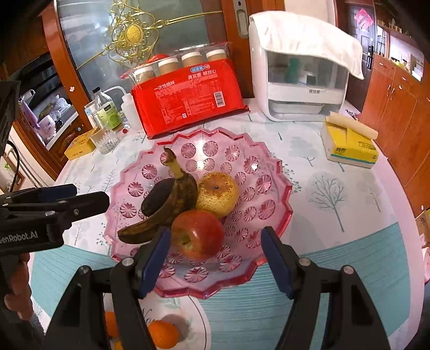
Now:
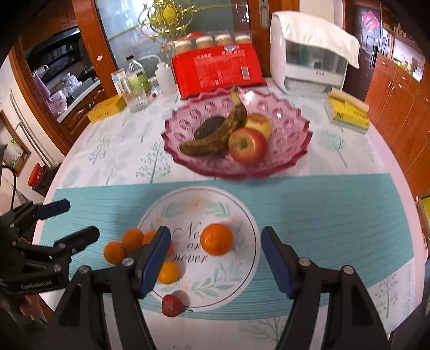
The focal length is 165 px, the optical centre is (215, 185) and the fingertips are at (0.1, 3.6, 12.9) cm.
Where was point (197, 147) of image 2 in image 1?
[136, 234]
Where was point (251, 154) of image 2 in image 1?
[196, 255]
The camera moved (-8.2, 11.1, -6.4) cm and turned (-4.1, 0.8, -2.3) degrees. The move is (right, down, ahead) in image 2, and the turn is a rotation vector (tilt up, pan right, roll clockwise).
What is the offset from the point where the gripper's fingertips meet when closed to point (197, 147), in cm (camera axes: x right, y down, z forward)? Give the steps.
Same point in image 1: (136, 234)
Lens distortion: too large to triangulate
Estimated depth ≈ 26.2 cm
Right of the camera ≈ -2.9 cm
Down from the camera ≈ -6.2 cm
From the fingertips = (right, down, depth) − fingertips = (-2.9, -6.2, 26.2) − (0.1, 3.6, 12.9) = (-3.0, -9.8, 13.3) cm
Would closing now pinch that exact spot? no
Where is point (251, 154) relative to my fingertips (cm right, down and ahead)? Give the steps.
Same point in image 1: (196, 255)
Lens distortion: small
Corrected for the turn = (196, 255) rotated by (4.1, -0.8, 2.3) degrees = (192, 241)
Shift in y = 241 − 154 = 87 px
Pixels from centre = 241 − 185 = 56 px
Depth = (focal length × move down − pixels from centre × move ahead) ÷ shift = (165 × 11.1 − 56 × (-6.4)) ÷ 87 = (1831.5 − (-358.4)) ÷ 87 = 2189.9 ÷ 87 = 25.2 cm
Right of the camera = (x − centre x) × depth ÷ focal length = (251 − 215) × 25.2 ÷ 165 = 5.5 cm
Down from the camera = (y − centre y) × depth ÷ focal length = (154 − 185) × 25.2 ÷ 165 = -4.7 cm
From the fingertips = (right, down, depth) − fingertips = (5.5, -4.7, 25.2) − (0.1, 3.6, 12.9) = (5.4, -8.3, 12.3) cm
Would closing now pinch that exact spot? no
